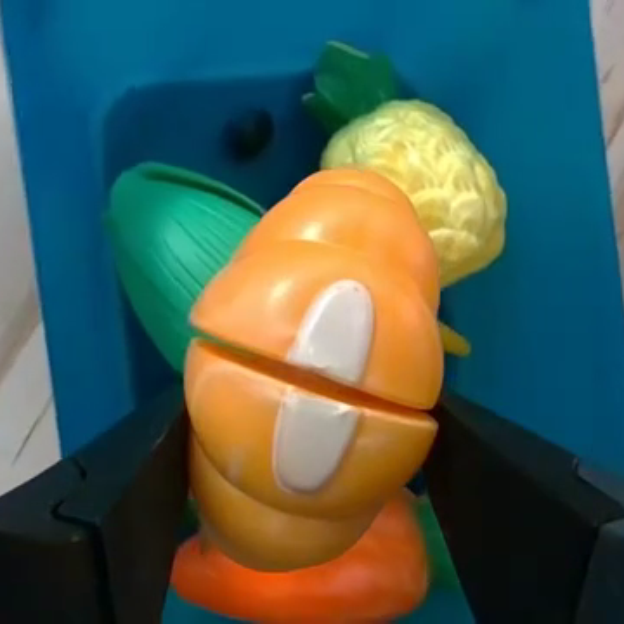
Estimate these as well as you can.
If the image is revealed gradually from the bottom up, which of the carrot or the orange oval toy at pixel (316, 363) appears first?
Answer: the carrot
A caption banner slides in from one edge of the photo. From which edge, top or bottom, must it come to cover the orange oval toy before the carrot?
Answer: top
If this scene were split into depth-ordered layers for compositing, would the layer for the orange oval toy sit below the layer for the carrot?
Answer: no
